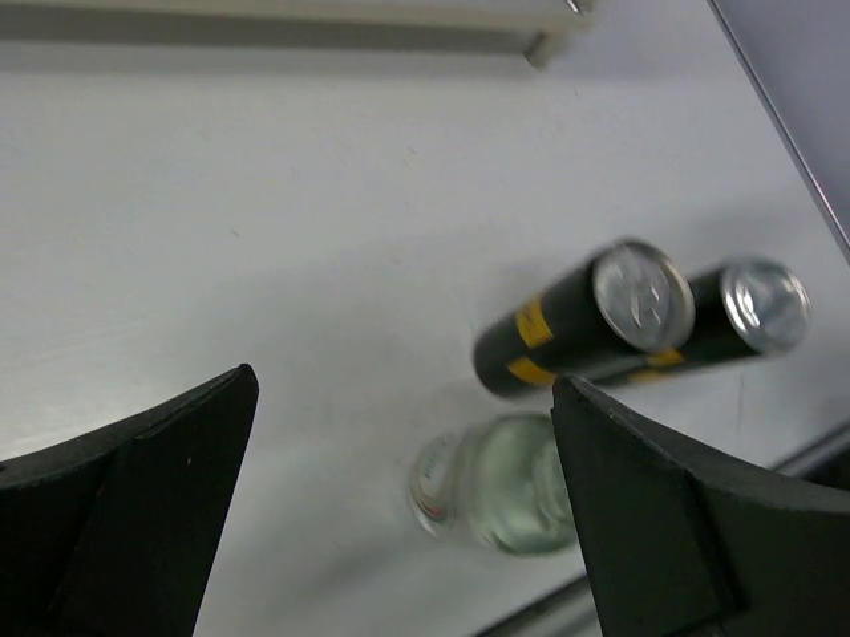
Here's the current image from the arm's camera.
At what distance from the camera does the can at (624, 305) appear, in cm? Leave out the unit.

23.9

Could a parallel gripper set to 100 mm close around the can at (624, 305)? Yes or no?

yes

